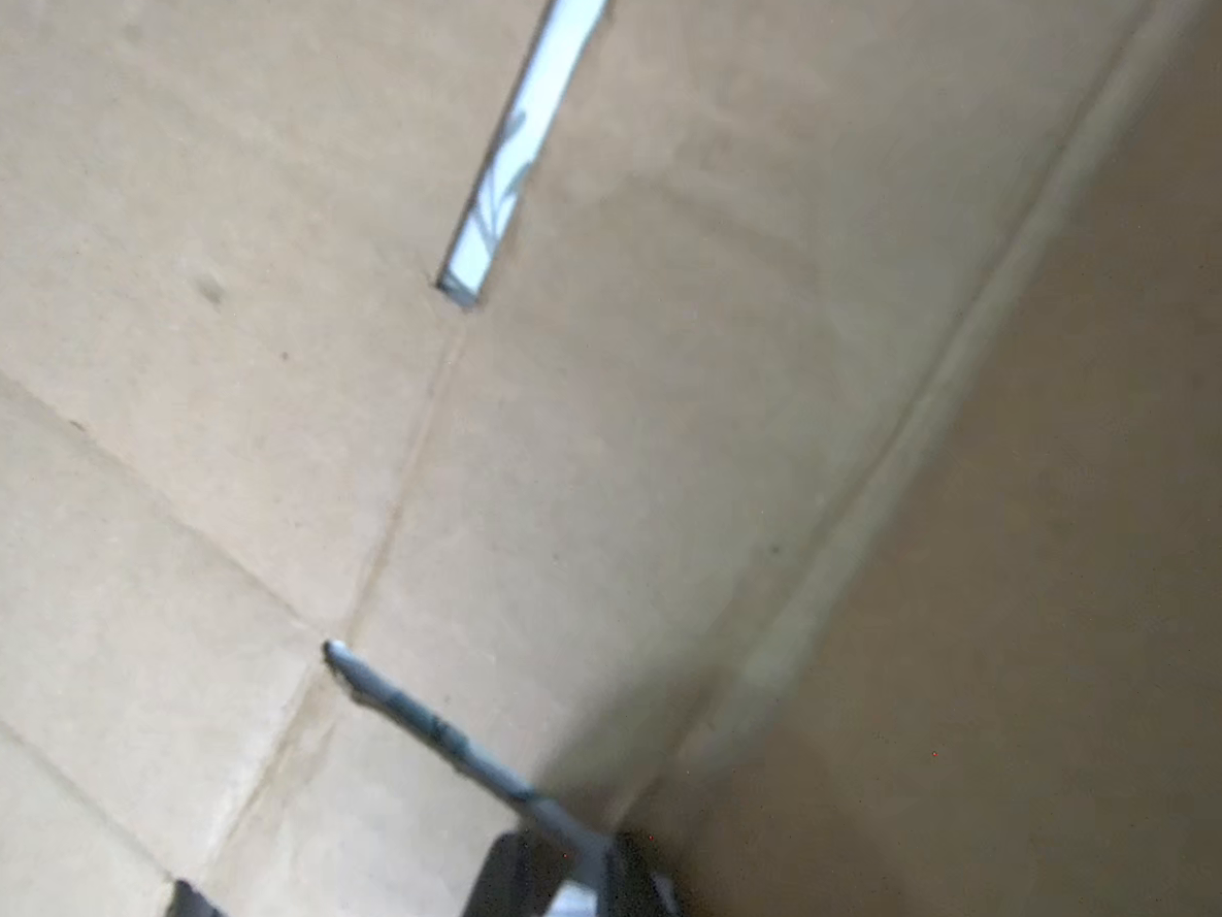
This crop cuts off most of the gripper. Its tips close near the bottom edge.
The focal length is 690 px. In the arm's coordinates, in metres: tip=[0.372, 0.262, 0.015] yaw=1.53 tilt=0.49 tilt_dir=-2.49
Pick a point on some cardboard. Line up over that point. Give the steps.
Cardboard: at (1153, 804)
Where the gripper would land: (559, 866)
Gap right in the picture: about 0.067 m
Gap up in the picture: about 0.019 m
Picture right, in the arm's axes = (cos(yaw), sin(yaw)) = (cos(1.53), sin(1.53)) = (0.041, 0.999)
Picture up, in the arm's axes = (-sin(yaw), cos(yaw)) = (-0.999, 0.041)
Move = gap right * picture right + gap up * picture up = 0.067 * (0.041, 0.999) + 0.019 * (-0.999, 0.041) = (-0.016, 0.068) m
Goal = tip + move = (0.372, 0.262) + (-0.016, 0.068) = (0.356, 0.330) m
Length of the move = sqrt((-0.016)^2 + 0.068^2) = 0.070 m
Lined up before moving (within 0.02 m)? 0.070 >= 0.02, so no
